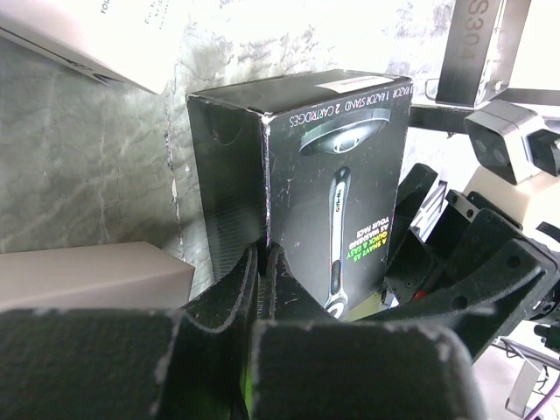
Measured left/right from the fingertips, the white box at pixel <123, 276> sits 4.5 cm left.
